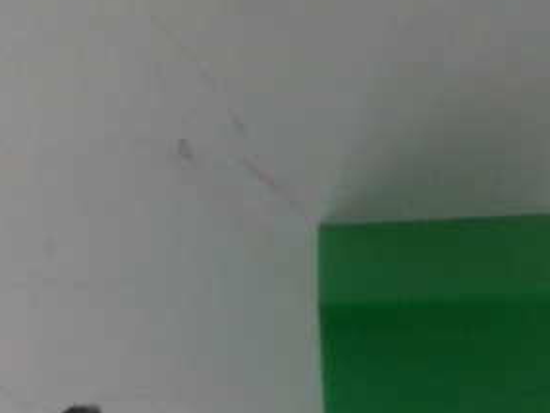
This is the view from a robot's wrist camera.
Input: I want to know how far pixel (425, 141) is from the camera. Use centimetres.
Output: About 17.2 centimetres
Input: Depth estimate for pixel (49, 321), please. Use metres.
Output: About 0.183 metres
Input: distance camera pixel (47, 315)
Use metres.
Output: About 0.183 metres
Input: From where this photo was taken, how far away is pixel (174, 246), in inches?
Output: About 7.0 inches
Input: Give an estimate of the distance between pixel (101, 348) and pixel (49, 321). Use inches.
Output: About 0.5 inches
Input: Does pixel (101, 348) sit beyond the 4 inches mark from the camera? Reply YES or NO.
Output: YES
